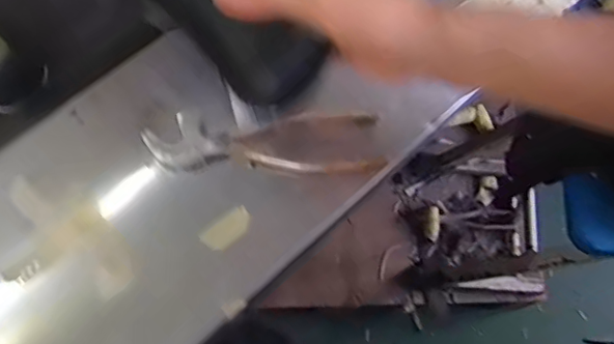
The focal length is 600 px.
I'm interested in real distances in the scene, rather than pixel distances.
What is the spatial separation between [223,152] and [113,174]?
9.0 cm

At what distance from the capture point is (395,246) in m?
1.126

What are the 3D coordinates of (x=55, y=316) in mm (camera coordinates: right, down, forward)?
(-186, 107, 442)

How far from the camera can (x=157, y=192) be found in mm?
478

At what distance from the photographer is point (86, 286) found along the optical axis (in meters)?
0.452

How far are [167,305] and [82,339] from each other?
65mm

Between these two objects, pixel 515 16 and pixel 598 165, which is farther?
pixel 598 165

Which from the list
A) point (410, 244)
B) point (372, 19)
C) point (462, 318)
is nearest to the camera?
point (372, 19)

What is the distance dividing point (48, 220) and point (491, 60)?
347 mm

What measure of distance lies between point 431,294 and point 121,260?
2.597ft

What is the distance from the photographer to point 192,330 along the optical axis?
0.455 metres

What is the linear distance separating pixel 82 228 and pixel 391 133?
0.274m

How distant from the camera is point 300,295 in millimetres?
1089

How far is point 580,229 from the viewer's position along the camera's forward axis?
617mm

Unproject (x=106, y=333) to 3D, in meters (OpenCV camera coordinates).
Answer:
(-0.149, 0.120, 0.443)

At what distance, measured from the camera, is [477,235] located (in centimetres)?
117.0

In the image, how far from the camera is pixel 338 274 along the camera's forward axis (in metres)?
1.117

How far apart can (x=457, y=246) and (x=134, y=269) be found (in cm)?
81.9

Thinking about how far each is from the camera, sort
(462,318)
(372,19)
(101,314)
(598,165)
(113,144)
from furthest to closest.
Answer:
(462,318)
(598,165)
(113,144)
(101,314)
(372,19)

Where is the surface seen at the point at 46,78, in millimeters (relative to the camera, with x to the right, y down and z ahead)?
(-237, -85, 542)

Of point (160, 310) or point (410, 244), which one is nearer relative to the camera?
point (160, 310)

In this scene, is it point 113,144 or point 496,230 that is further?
point 496,230

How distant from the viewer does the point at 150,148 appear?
19.01 inches
